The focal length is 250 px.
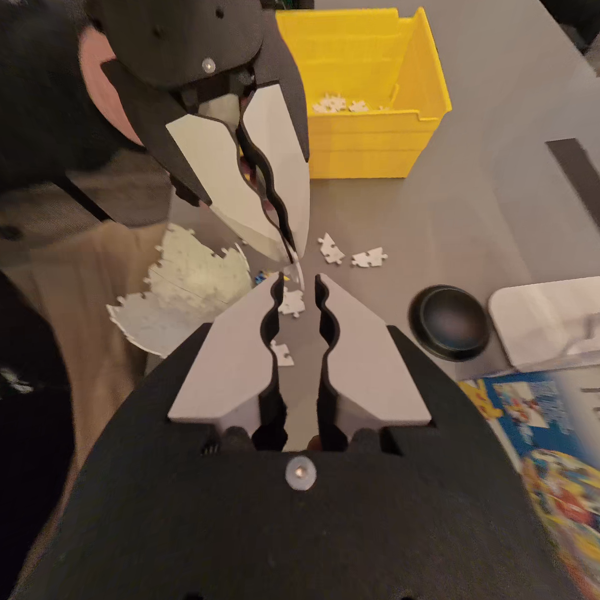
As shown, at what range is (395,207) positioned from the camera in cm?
35.4

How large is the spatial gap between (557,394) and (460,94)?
20.14 inches

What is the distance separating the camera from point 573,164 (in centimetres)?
37.0

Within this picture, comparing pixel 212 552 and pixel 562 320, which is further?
pixel 562 320

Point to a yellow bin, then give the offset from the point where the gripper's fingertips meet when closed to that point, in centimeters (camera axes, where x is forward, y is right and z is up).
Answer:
(373, 136), offset (15.3, 8.9, 18.3)

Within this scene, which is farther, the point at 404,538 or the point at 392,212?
the point at 392,212

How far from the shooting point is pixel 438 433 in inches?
2.38

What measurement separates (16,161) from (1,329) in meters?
0.154

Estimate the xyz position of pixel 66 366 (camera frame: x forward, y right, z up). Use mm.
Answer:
(285, -264, -75)

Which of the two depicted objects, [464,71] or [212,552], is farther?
[464,71]

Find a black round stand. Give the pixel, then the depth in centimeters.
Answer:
(449,324), 27.8 centimeters

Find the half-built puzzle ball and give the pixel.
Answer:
[194, 285]

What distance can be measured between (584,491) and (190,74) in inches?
12.91

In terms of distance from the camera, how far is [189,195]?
0.156m

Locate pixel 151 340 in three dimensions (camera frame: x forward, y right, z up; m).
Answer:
(0.253, -0.150, -0.040)

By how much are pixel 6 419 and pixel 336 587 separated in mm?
305

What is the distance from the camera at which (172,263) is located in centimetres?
29.2

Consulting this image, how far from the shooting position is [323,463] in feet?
0.168

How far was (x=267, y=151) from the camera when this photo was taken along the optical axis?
0.455 ft

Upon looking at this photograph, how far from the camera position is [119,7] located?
10.9 cm
